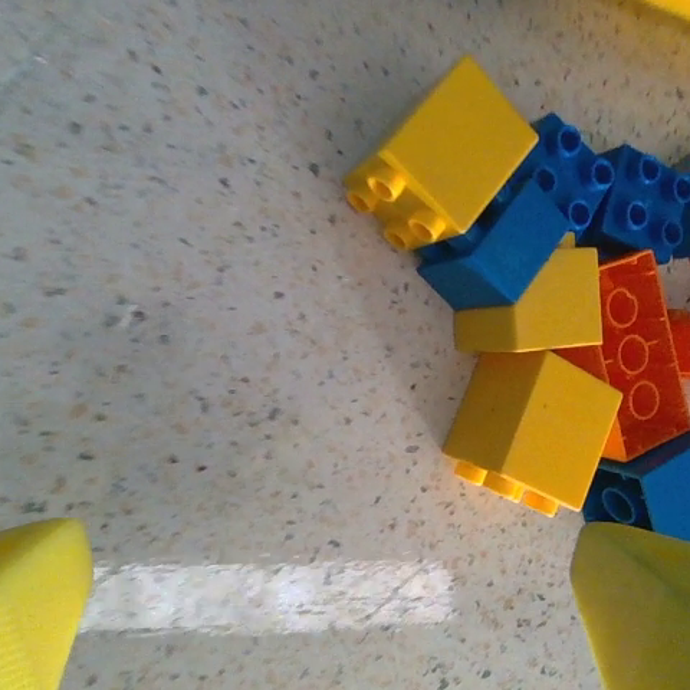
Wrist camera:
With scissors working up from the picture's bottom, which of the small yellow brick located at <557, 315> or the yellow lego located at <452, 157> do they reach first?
The small yellow brick

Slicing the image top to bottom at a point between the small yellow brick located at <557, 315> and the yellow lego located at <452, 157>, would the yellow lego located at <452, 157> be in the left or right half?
Left

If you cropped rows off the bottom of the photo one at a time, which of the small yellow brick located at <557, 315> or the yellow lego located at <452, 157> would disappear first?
The small yellow brick

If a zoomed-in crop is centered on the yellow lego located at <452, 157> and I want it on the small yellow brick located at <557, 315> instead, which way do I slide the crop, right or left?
Right

